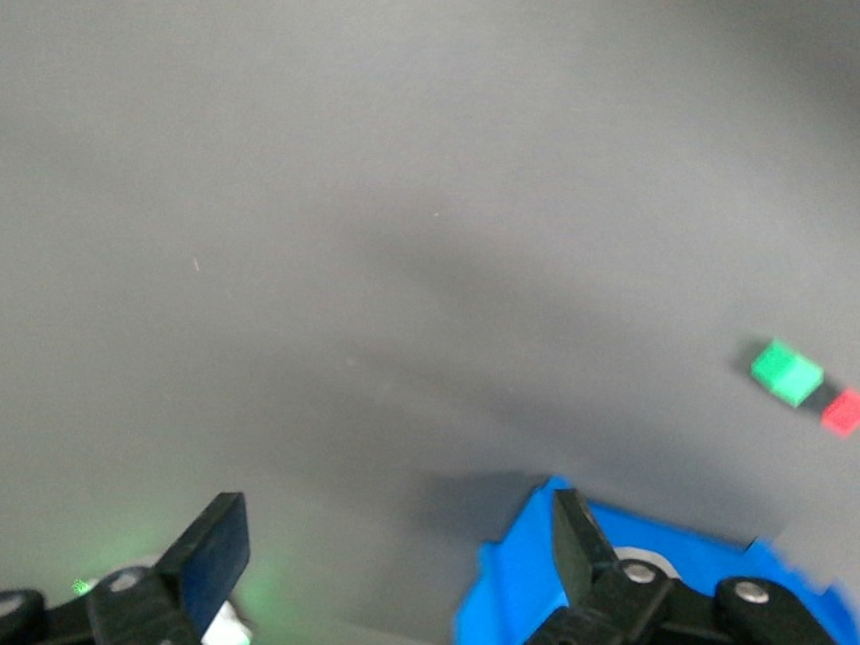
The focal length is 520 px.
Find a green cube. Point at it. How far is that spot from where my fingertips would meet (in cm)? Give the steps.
Where the fingertips would meet: at (401, 525), depth ≈ 16.4 cm
Green cube: at (786, 372), depth ≈ 46.9 cm
Forward = object depth - fingertip depth = 46.9 - 16.4 = 30.5 cm
Right of the fingertips ≈ 33.0 cm
Down from the fingertips ≈ -2.2 cm
Distance = sqrt(forward^2 + right^2 + down^2) = sqrt(30.5^2 + 33.0^2 + (-2.2)^2) = 45.0 cm
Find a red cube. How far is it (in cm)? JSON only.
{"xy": [840, 417], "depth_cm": 50.8}
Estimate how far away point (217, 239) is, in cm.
43.6
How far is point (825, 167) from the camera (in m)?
0.419
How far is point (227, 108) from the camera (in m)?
0.392
